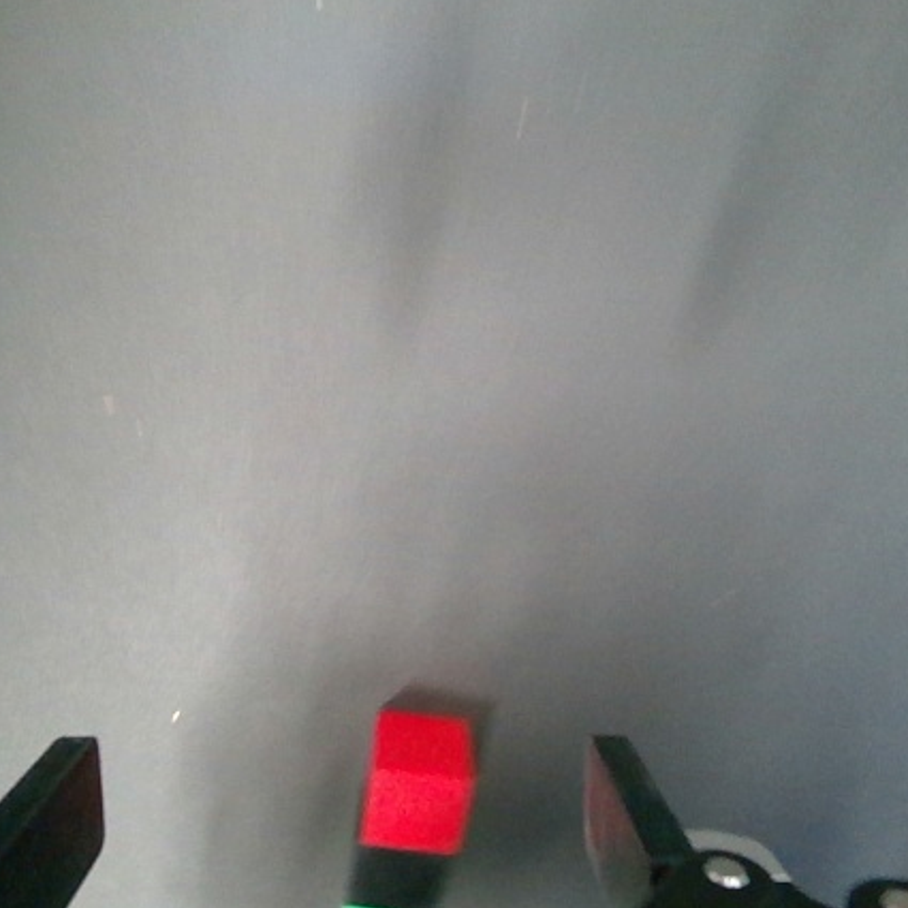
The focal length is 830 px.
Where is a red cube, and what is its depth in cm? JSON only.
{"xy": [421, 783], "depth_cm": 28.1}
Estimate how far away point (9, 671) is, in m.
0.32
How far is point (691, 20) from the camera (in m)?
0.23
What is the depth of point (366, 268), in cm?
26.2
